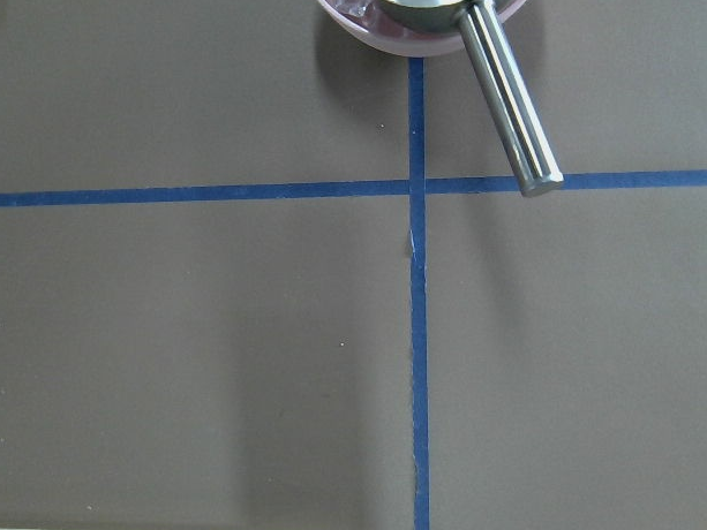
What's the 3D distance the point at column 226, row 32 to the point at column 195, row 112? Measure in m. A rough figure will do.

My estimate is 0.06 metres.

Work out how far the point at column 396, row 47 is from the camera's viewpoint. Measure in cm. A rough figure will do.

Close to 30 centimetres.

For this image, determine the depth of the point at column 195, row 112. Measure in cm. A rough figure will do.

I'd say 37 centimetres.

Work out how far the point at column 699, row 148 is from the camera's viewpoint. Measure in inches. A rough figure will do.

That's 13 inches.

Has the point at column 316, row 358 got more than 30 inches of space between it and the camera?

No

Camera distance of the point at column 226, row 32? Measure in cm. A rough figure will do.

Roughly 37 centimetres.

